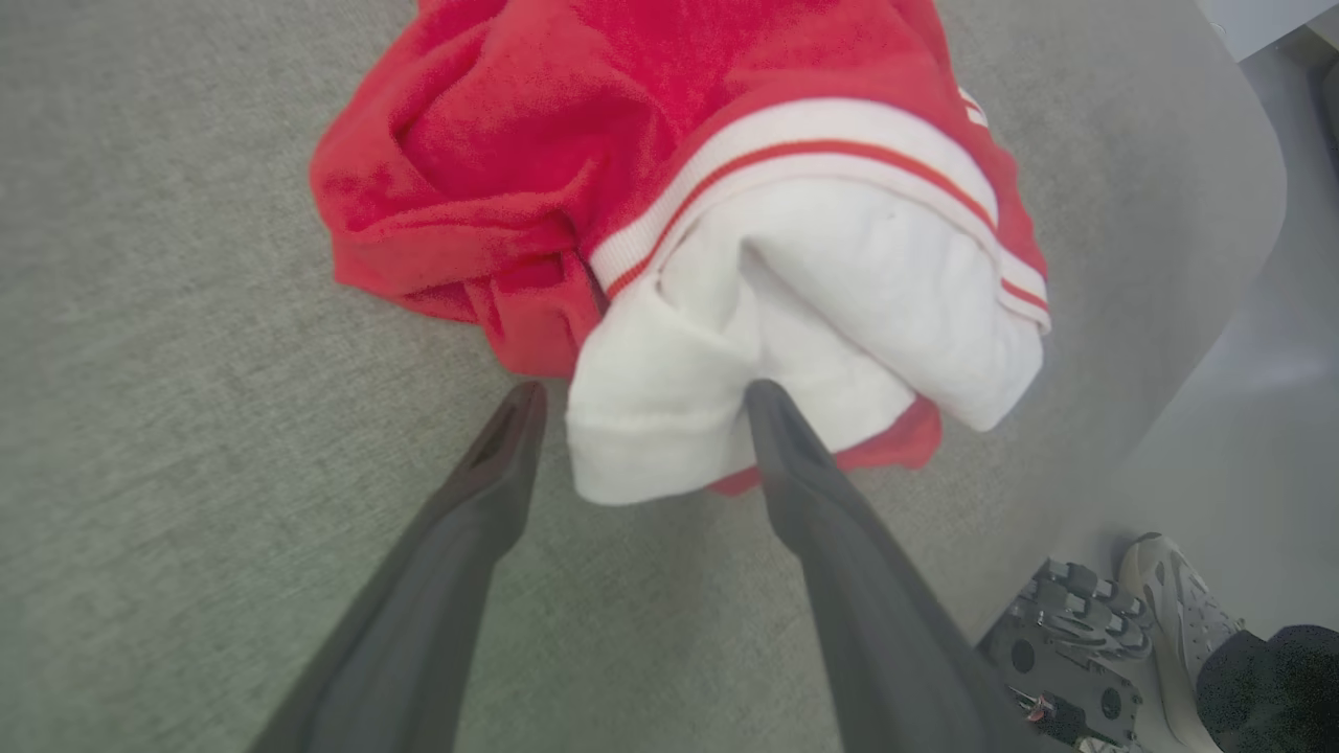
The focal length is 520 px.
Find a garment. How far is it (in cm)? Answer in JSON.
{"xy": [676, 186], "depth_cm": 10.4}
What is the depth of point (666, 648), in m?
0.13
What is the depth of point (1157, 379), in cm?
22.1
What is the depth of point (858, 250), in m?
0.10
